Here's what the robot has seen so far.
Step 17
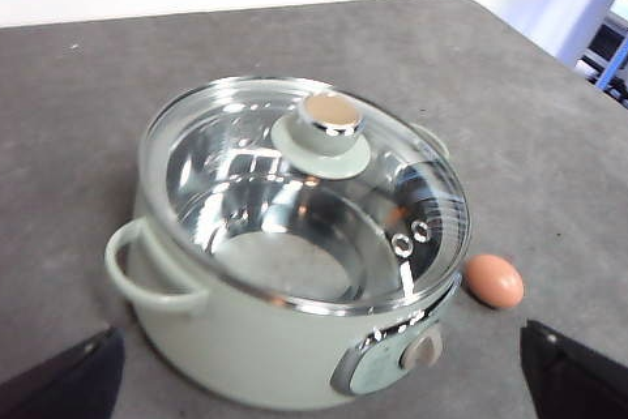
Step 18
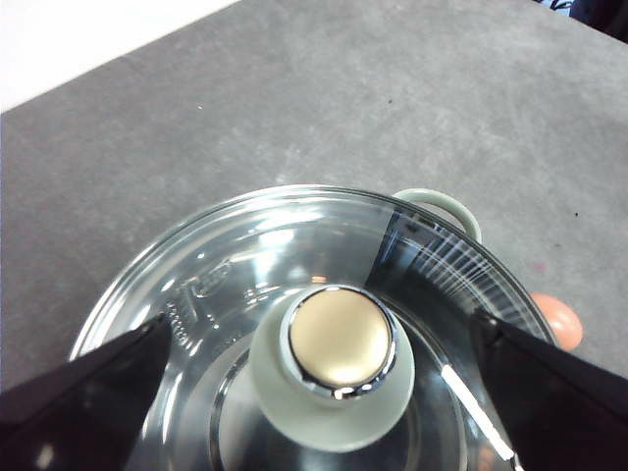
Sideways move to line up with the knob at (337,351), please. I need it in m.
Right by 0.006 metres
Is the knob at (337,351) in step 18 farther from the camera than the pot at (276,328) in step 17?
No
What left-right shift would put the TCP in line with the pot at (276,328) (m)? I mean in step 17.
Left by 0.027 metres
